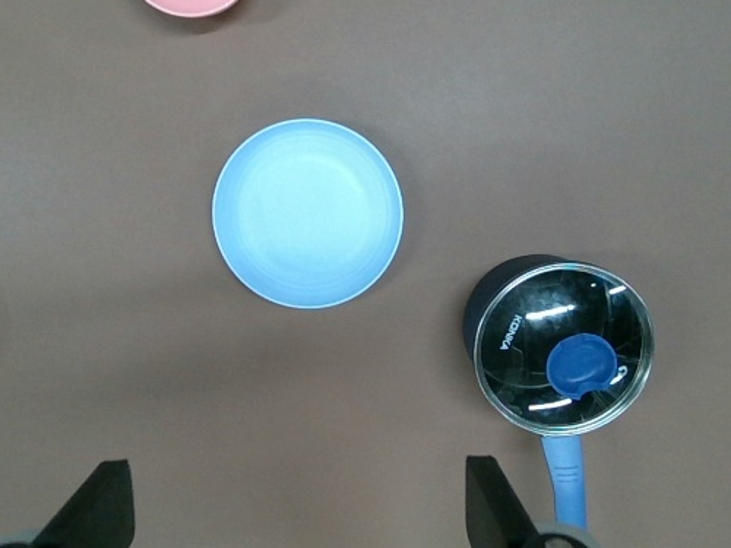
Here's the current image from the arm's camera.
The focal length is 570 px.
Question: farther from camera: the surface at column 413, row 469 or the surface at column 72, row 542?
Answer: The surface at column 413, row 469.

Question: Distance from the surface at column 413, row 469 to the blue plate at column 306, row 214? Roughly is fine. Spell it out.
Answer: Three hundred eighteen millimetres.

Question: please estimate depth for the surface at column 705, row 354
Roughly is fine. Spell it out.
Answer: Six hundred forty-two millimetres.

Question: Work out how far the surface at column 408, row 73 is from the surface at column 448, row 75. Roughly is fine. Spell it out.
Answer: Forty-one millimetres.

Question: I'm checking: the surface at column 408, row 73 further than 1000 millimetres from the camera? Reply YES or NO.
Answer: NO.

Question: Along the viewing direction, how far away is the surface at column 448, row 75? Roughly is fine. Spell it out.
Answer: Five hundred eighty-nine millimetres.

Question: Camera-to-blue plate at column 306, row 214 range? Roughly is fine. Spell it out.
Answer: Six hundred nine millimetres.

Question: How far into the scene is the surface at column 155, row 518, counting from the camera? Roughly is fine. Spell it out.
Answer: Six hundred sixty-five millimetres.

